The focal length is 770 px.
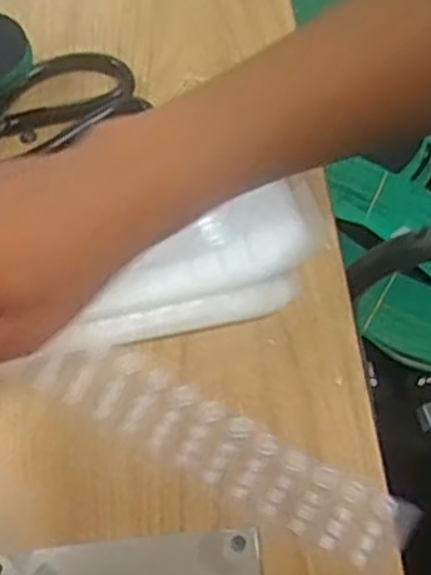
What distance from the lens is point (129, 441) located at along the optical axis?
1.258ft

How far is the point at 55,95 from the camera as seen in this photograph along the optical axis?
0.505 metres

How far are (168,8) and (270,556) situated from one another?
360 mm

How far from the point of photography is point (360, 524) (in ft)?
1.158

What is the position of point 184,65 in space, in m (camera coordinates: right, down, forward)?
(-0.019, -0.139, 0.509)

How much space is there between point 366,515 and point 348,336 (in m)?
0.097

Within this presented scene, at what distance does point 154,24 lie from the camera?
1.707 ft

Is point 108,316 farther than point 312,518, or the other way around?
point 108,316

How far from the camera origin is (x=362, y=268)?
545 mm

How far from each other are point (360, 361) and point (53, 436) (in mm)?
162

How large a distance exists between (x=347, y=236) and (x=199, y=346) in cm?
63.7

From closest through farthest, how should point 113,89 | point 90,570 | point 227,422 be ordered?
point 90,570
point 227,422
point 113,89

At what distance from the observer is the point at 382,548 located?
34.4 cm

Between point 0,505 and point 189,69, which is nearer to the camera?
point 0,505

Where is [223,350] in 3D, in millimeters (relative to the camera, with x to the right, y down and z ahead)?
(4, 34, 408)

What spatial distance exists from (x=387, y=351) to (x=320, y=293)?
602 millimetres

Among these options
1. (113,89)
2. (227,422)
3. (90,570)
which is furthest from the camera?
(113,89)

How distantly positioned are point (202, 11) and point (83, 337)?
248 mm

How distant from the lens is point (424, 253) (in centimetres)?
52.6

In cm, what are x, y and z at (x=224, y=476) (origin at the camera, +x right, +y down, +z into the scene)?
(0.5, 9.3, 37.2)

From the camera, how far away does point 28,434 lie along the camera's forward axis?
38.9cm

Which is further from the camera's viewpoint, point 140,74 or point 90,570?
point 140,74

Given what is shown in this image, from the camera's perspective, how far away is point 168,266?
1.353 ft
